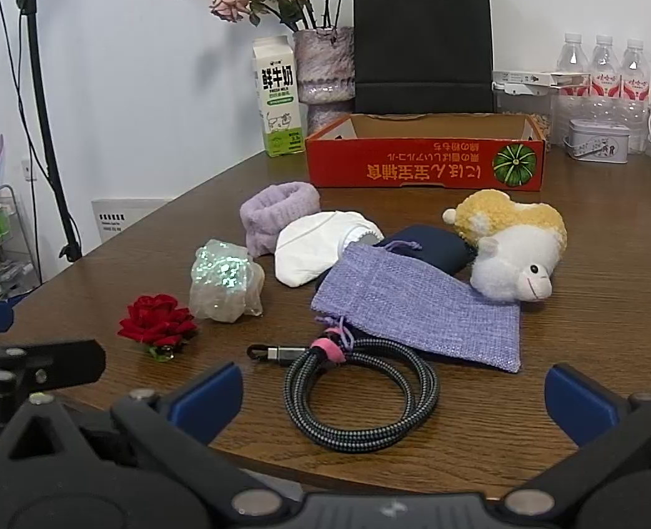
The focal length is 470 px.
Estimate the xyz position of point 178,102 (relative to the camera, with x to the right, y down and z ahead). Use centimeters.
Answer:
(-39.3, -41.5, 112.3)

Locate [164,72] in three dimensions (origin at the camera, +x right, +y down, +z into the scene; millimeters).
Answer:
(-438, -495, 1100)

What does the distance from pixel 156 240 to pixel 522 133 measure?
0.614m

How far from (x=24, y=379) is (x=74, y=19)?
1.442 meters

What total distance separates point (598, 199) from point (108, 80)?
1279mm

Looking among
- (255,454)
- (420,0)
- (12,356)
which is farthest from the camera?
(420,0)

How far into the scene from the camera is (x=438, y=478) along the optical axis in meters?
0.214

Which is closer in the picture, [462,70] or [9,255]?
[462,70]

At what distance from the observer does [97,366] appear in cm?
18.2

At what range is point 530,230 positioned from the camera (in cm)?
33.7

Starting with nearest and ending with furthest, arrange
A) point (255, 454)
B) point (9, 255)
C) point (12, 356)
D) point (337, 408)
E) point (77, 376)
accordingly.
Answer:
1. point (12, 356)
2. point (77, 376)
3. point (255, 454)
4. point (337, 408)
5. point (9, 255)

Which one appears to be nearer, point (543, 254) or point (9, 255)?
point (543, 254)

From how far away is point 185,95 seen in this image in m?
1.108

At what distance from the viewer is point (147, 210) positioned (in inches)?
51.98

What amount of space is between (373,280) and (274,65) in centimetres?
63.6

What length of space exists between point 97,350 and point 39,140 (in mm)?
1622

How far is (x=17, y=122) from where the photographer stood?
142.9cm

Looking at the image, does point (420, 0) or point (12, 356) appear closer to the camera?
point (12, 356)

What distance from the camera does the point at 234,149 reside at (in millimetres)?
1120

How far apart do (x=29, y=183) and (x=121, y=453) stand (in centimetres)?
186.7

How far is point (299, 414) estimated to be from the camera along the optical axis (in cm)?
25.2

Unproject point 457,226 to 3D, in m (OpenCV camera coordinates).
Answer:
(0.116, -0.034, 0.401)

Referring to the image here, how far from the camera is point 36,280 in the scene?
1700 millimetres
